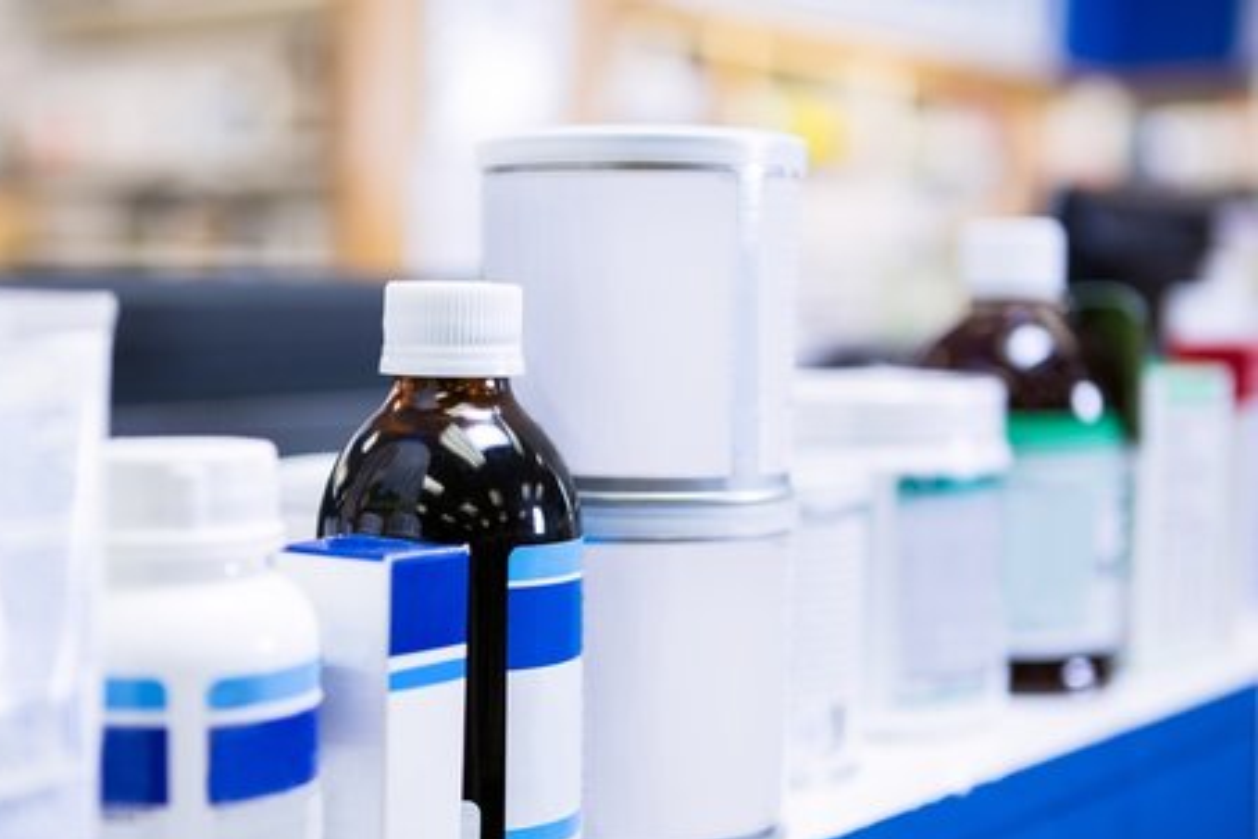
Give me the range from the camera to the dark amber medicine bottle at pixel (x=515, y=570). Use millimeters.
681 mm
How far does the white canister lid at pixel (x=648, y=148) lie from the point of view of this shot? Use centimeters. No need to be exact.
73 cm
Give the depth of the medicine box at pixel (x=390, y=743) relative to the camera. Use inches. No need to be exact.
26 in
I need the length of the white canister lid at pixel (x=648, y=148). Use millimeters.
80 mm
